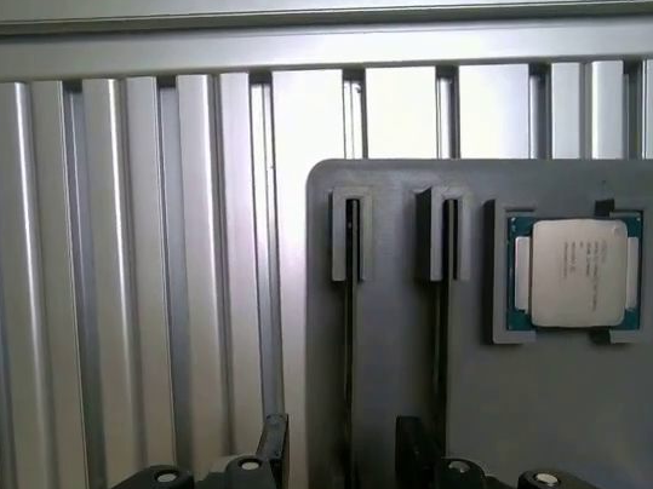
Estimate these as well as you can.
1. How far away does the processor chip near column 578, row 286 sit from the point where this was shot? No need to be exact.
Roughly 18 centimeters
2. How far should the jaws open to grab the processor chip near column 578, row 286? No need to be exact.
Roughly 4 centimeters
